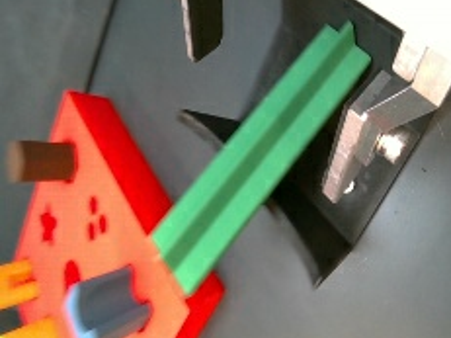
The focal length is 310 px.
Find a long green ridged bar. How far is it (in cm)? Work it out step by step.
Position in the image: (225, 198)
Edge pixels: (235, 133), (285, 172)
Size in the image = √((285 − 235)² + (172 − 133)²) = 63 px
Actual size ≈ 3.4 cm
Distance from the camera = focal length × actual size ÷ size in the image = 310 × 3.4 ÷ 63 = 16.7 cm
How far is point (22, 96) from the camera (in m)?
0.372
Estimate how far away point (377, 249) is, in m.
0.209
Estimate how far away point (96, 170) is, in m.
0.298
